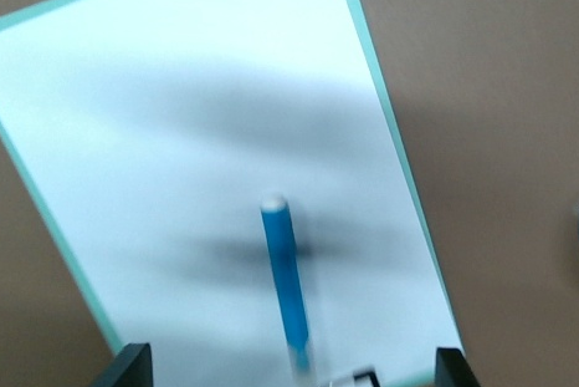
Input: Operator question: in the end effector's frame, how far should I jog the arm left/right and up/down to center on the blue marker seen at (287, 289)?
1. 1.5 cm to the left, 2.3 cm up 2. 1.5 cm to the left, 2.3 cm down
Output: 2. 1.5 cm to the left, 2.3 cm down
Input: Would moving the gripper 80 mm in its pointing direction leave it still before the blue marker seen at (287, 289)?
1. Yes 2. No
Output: 1. Yes
